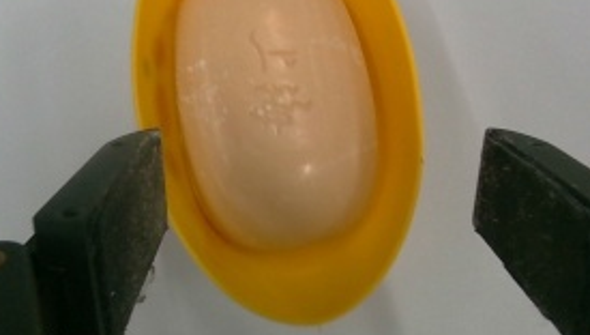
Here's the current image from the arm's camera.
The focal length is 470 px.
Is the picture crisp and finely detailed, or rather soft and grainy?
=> The picture is rather soft and grainy.
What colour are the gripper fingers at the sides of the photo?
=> The gripper fingers are black.
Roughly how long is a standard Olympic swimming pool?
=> A standard Olympic swimming pool is 50 metres long.
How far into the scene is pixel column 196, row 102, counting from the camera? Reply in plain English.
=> About 5.0 in from the camera.
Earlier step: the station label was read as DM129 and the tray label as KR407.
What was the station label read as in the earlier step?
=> DM129
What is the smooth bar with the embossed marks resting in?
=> The bar is resting in a yellow oval dish.
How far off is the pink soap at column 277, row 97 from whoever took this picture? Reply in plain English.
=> Somewhere near 4.9 in.
